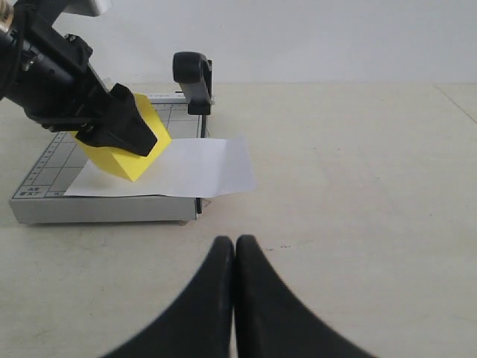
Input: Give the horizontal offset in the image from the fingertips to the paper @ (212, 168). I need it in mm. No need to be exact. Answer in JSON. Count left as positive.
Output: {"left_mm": 21}
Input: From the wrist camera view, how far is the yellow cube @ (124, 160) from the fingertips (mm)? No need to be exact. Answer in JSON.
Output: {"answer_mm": 251}
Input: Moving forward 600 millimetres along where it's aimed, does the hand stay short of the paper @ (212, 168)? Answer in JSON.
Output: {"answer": false}
